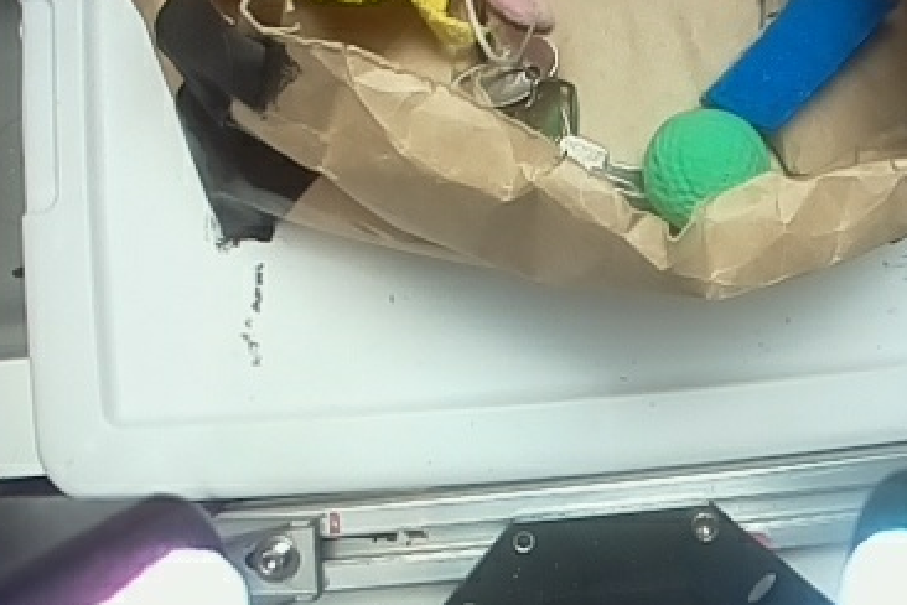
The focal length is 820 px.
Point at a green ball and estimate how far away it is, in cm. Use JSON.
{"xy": [707, 164], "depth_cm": 25.8}
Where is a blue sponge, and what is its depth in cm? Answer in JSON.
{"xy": [799, 45], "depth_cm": 27.5}
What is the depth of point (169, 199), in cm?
29.0
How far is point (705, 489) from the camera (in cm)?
27.9
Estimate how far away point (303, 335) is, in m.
0.28
